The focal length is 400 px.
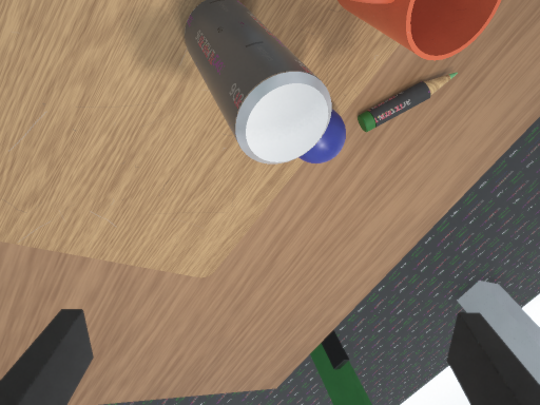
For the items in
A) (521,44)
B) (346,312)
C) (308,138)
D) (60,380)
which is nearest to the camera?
(60,380)

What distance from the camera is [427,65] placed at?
38.3 centimetres

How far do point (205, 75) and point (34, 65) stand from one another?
4.76 inches

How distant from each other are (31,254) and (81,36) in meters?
0.209

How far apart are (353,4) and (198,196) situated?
0.214m

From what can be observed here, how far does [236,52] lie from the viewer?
21.0cm

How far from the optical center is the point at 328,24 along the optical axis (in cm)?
31.8

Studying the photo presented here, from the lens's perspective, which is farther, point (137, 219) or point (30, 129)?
point (137, 219)

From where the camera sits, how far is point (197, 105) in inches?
12.75

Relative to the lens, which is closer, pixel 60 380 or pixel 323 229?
pixel 60 380

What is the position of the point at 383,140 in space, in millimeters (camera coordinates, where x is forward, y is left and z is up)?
(428, -123, 67)

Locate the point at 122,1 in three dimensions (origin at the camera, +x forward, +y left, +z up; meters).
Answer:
(0.257, 0.096, 0.131)

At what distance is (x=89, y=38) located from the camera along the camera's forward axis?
0.264 meters

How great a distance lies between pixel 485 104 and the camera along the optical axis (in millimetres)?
449

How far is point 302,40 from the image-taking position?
319mm

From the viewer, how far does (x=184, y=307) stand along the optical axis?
1.628ft

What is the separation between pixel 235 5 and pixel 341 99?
14.7cm
